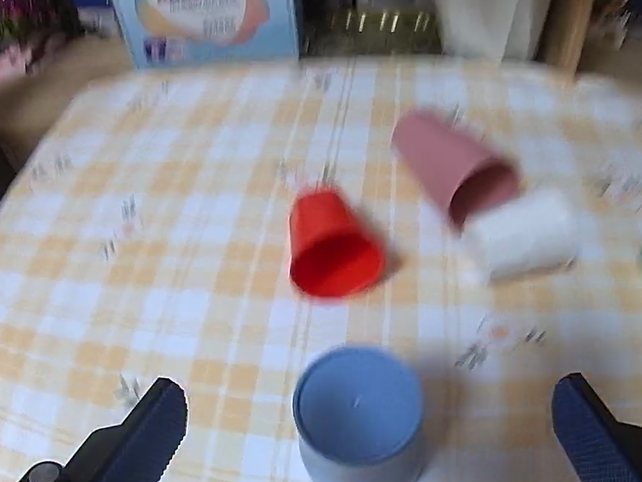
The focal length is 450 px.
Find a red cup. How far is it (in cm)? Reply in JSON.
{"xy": [338, 260], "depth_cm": 34.2}
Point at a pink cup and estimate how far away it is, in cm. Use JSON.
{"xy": [457, 170], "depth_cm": 32.0}
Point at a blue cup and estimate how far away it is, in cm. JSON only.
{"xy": [354, 402], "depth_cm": 17.9}
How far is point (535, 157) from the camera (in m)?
0.426
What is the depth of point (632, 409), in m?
0.265
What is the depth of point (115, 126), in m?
0.482
